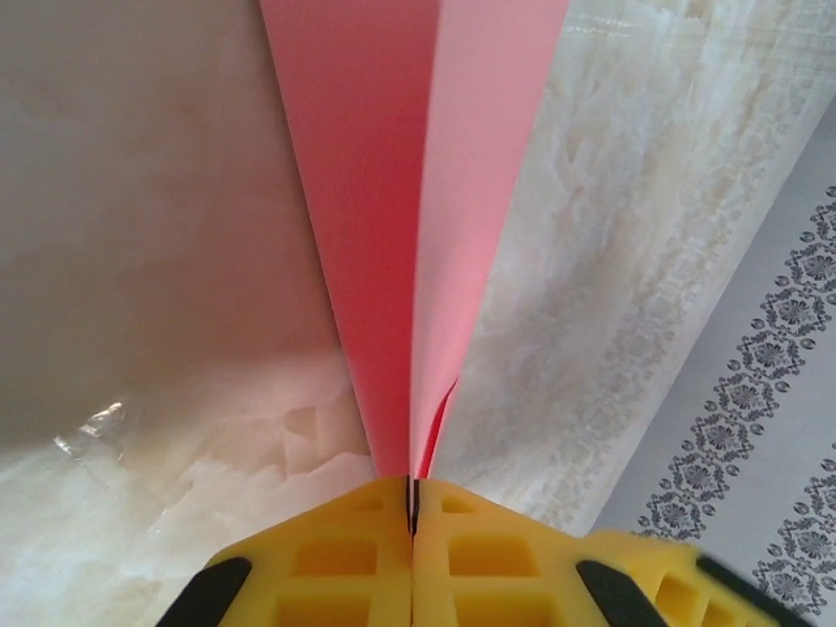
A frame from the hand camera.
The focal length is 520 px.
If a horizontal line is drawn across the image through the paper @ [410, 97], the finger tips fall below it.
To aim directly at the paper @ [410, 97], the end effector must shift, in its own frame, up.
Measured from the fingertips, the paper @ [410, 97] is 7 cm away.
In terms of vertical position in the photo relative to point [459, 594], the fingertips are further up.
